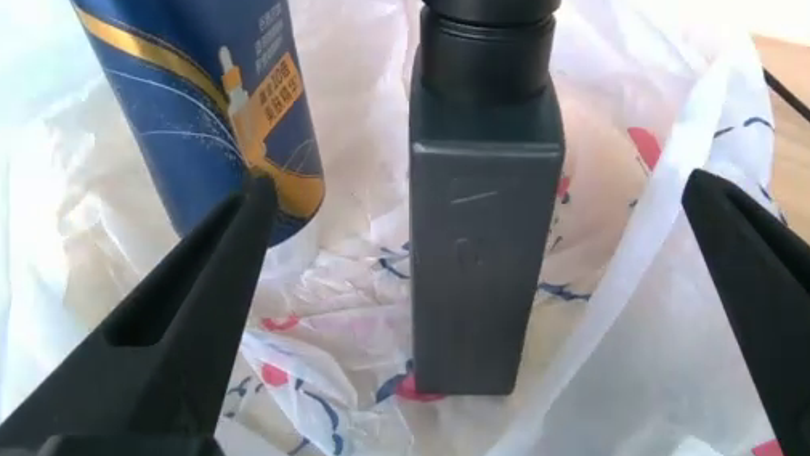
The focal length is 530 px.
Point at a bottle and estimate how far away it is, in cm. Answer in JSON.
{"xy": [485, 113], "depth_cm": 12.1}
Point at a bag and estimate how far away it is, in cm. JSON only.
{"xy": [53, 240], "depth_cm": 21.2}
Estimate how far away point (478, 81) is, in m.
0.119
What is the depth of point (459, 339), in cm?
15.9
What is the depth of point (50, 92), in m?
0.193
